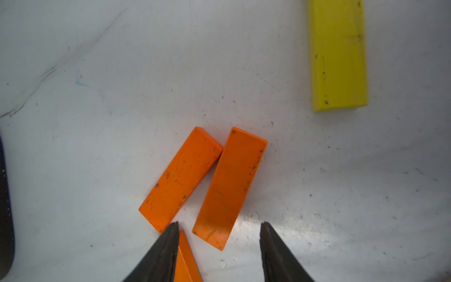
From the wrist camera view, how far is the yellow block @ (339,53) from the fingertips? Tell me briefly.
13.0 cm in a straight line.

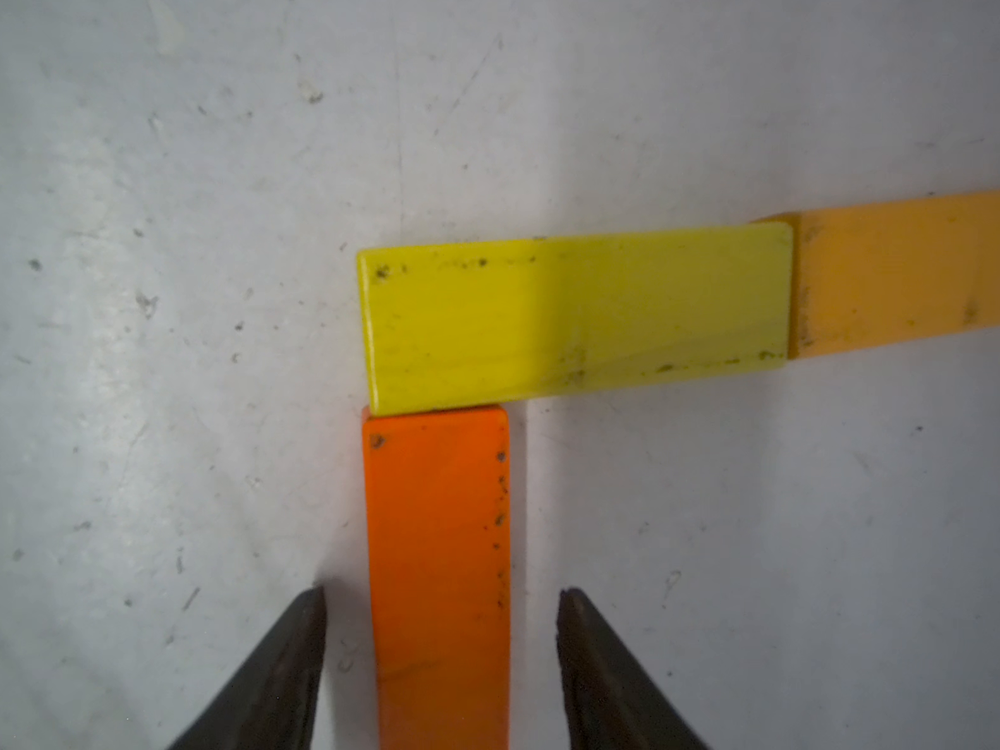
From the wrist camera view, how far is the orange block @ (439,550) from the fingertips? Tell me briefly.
2.1 cm in a straight line.

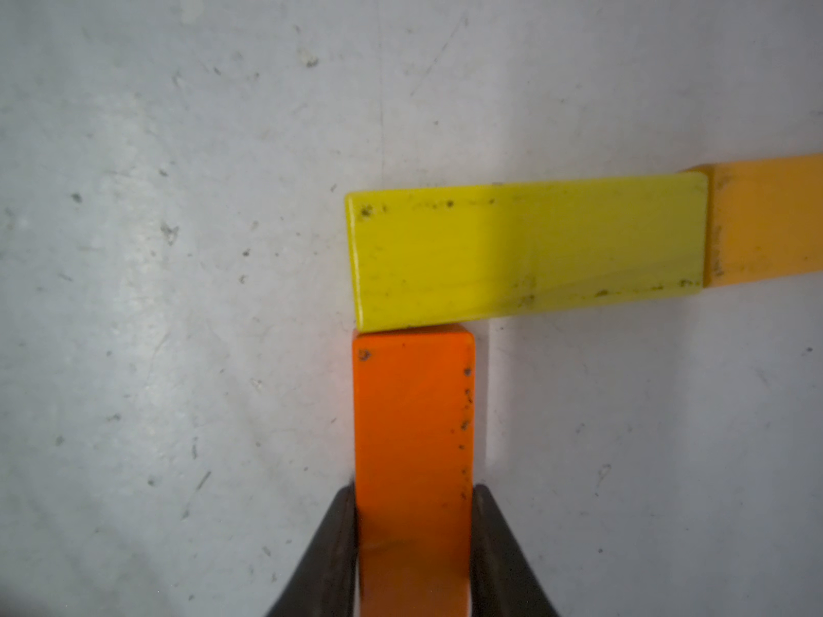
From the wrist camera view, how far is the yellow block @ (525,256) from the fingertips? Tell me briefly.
6.9 cm in a straight line.

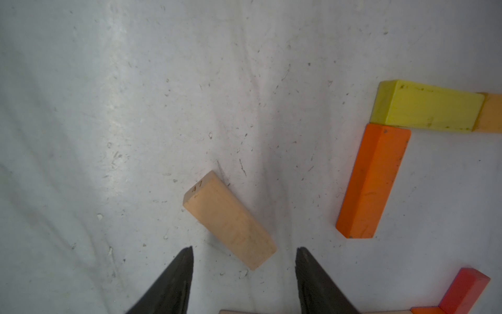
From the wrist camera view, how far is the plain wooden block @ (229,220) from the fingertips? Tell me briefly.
2.8 cm in a straight line.

